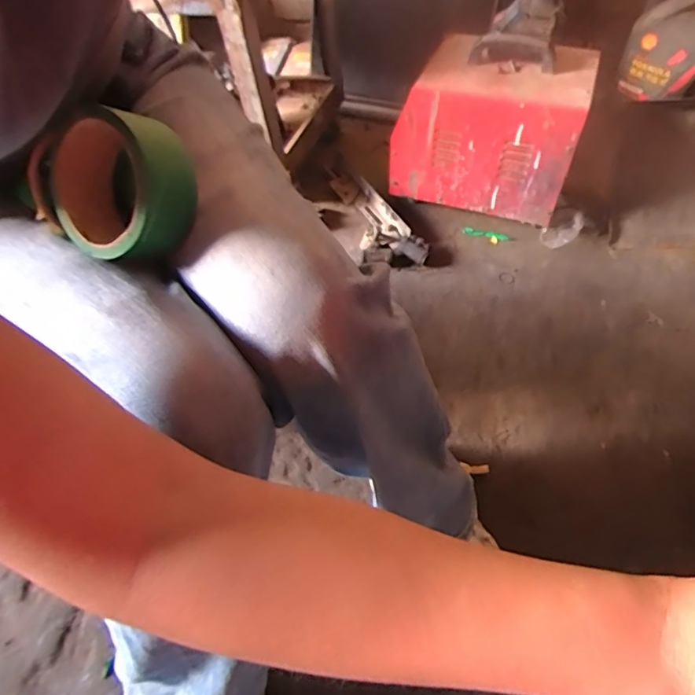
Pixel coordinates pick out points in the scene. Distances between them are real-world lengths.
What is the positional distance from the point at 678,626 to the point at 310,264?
0.252 metres

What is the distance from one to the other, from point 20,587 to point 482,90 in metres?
1.042

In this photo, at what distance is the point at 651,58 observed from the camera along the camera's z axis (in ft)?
3.489

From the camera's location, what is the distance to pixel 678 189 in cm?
95.6

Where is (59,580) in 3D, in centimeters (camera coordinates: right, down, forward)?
(-10.8, 8.7, 18.7)

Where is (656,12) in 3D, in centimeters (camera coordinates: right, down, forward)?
(63.6, -68.9, 103.1)

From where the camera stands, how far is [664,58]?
1.051 meters

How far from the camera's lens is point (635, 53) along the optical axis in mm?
1075

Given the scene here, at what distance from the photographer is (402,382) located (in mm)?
398

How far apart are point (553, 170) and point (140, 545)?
91.2 centimetres

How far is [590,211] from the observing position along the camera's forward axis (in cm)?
101.1

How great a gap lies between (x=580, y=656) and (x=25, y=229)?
1.379ft

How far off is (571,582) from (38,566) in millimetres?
210

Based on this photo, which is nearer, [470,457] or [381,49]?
[470,457]

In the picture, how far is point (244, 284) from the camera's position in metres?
0.317

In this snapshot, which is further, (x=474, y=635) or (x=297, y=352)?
(x=297, y=352)

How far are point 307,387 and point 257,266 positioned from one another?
87 mm

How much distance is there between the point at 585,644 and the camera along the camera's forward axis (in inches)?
7.65

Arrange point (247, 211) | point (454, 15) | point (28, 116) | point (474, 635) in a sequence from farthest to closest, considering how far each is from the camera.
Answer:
point (454, 15) → point (247, 211) → point (28, 116) → point (474, 635)

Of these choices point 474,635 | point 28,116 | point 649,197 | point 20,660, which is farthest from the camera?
point 649,197

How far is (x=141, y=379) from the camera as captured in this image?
273 millimetres

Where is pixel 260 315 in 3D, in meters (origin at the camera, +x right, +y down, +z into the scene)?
(-0.054, -0.020, 0.314)

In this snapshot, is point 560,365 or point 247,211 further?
point 560,365
